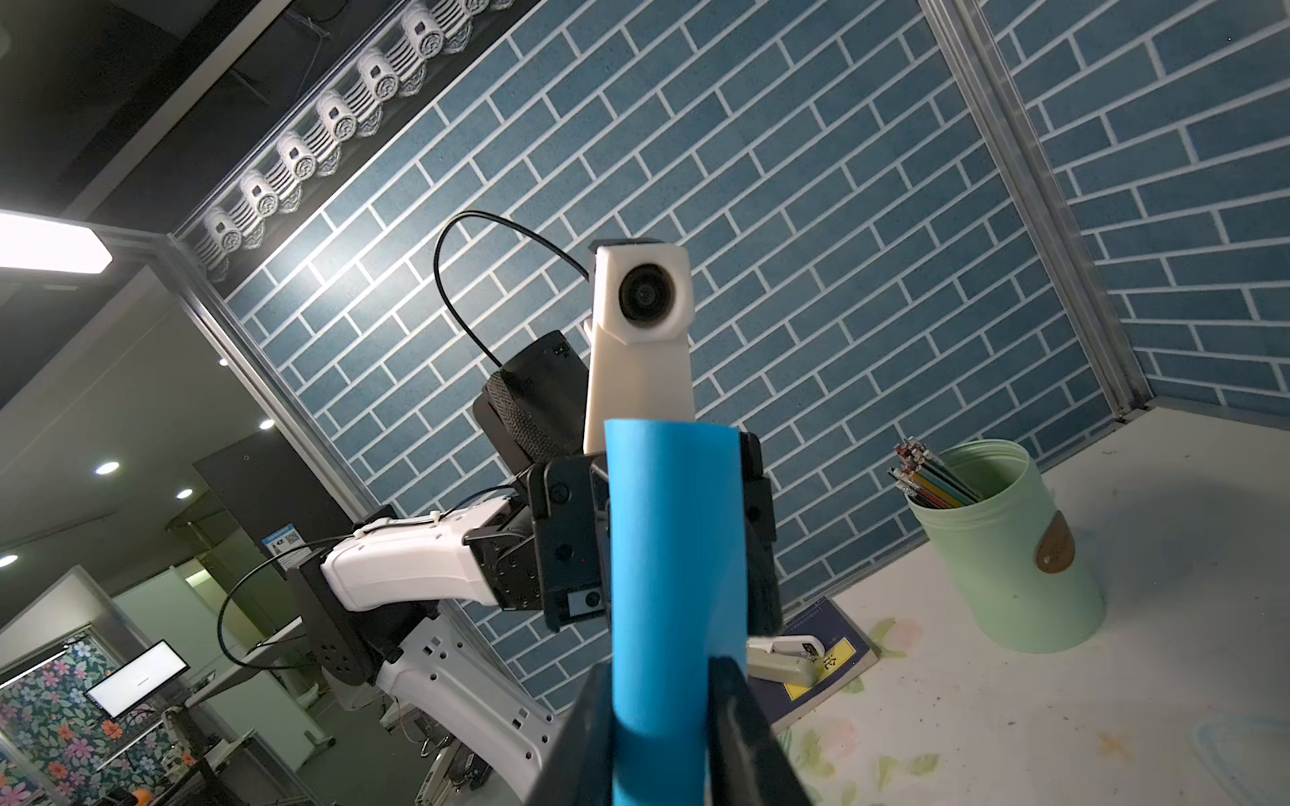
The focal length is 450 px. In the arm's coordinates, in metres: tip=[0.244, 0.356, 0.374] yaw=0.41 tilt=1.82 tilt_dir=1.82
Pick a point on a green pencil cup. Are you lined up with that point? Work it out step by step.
Green pencil cup: pixel (1012, 551)
Spot straight below the gripper: below the image
Gap right in the image: about 0.205 m
Gap up in the image: about 0.281 m
Image right, in the arm's axes = (cos(yaw), sin(yaw)) = (cos(0.41), sin(0.41)) = (0.917, 0.399)
Image up, in the arm's axes = (-sin(yaw), cos(yaw)) = (-0.399, 0.917)
Move = gap right * image right + gap up * image up = 0.205 * (0.917, 0.399) + 0.281 * (-0.399, 0.917) = (0.076, 0.339) m
Target = tip + move = (0.244, 0.356) + (0.076, 0.339) = (0.320, 0.695) m
Length of the move = sqrt(0.076^2 + 0.339^2) = 0.347 m
Lined up (within 0.02 m)? 0.347 >= 0.02, so no
